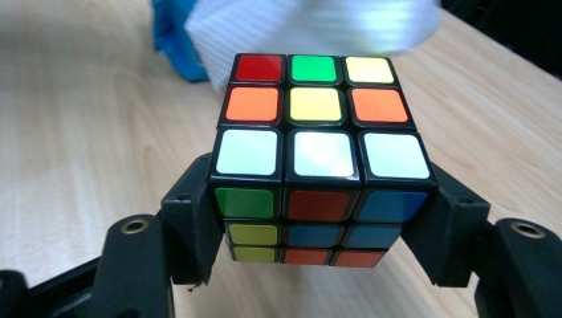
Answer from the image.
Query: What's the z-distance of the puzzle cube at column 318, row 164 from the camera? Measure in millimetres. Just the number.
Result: 69
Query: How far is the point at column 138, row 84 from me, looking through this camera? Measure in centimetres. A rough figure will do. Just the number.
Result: 23
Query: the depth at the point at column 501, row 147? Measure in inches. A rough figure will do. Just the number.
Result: 10
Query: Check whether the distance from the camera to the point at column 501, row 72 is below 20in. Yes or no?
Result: yes
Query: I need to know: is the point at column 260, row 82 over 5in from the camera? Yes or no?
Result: no
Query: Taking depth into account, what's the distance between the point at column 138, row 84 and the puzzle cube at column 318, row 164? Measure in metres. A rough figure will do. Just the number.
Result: 0.22
